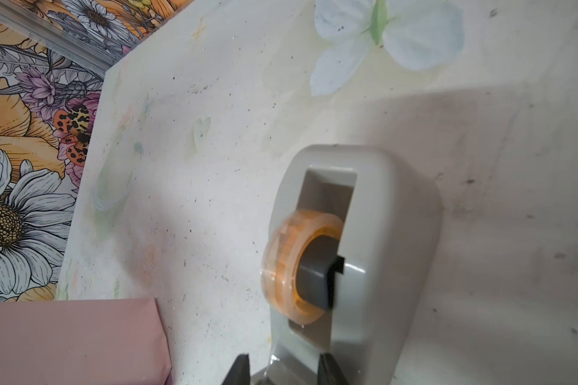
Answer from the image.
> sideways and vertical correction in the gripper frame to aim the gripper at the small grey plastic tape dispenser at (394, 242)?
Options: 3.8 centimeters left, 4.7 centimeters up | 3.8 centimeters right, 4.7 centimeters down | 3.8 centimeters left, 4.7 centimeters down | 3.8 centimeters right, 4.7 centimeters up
3.8 centimeters right, 4.7 centimeters up
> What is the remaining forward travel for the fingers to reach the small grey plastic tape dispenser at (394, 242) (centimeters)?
0.8 centimeters
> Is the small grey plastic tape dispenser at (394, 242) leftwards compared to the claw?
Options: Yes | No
No
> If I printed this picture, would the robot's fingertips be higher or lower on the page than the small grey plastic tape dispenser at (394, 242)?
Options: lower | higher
lower
